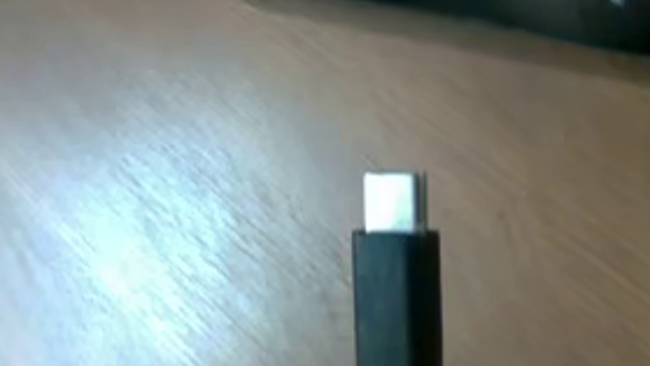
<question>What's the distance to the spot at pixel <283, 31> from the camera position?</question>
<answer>around 22.0 cm</answer>
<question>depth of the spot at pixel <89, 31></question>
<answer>around 27.2 cm</answer>
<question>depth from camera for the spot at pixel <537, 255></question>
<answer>around 17.3 cm</answer>
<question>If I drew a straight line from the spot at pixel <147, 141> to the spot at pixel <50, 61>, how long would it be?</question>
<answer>around 6.0 cm</answer>
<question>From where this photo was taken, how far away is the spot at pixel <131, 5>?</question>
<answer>around 25.9 cm</answer>
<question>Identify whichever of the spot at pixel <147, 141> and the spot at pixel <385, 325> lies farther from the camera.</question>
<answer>the spot at pixel <147, 141></answer>
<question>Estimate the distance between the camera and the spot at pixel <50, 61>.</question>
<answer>around 28.4 cm</answer>
